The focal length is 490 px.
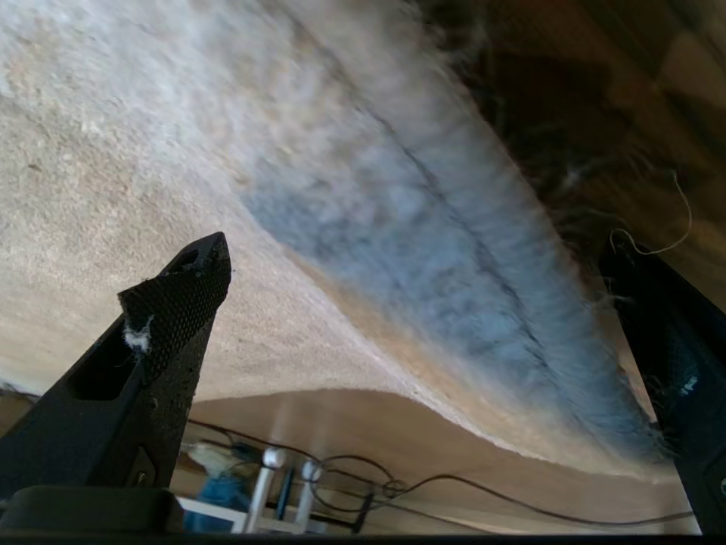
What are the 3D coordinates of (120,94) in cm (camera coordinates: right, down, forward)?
(-8.0, -5.9, 16.4)

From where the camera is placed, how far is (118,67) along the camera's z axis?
15.2 cm

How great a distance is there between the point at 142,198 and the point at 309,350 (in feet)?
0.61

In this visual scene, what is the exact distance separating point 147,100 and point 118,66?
0.039 feet

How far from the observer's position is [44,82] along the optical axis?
16.8cm

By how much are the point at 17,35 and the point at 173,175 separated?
6.6 cm

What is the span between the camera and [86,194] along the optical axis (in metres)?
0.23

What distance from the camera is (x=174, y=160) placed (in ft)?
0.61

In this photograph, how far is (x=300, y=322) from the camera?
325 millimetres

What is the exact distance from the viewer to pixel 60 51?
154 millimetres

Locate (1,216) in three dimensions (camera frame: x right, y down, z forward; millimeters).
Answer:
(-201, -31, 276)

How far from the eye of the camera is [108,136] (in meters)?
0.19

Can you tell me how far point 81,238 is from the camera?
280 millimetres

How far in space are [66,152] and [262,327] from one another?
176 mm

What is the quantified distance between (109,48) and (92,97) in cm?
2.9

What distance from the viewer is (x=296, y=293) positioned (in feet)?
0.91

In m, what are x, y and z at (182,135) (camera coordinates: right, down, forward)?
(-0.059, -0.045, 0.163)
